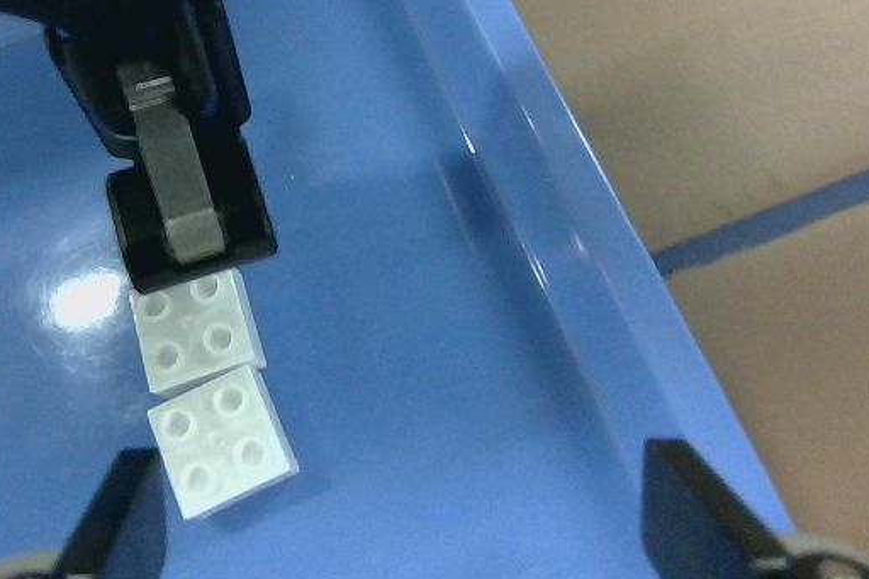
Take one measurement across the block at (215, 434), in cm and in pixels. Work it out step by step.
Real size ~ 3.2 cm
Edges: (195, 389), (244, 497)
Size in the image = sqrt((244 - 195)**2 + (497 - 389)**2) = 119 px
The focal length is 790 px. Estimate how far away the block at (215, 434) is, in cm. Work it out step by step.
Depth = focal length * real size / size in the image = 790 * 3.2 / 119 = 21.2 cm
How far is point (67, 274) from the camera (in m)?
0.27
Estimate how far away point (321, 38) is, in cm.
28.8
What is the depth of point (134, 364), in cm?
25.4
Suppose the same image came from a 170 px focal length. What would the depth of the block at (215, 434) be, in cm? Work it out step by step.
Depth = focal length * real size / size in the image = 170 * 3.2 / 119 = 4.6 cm
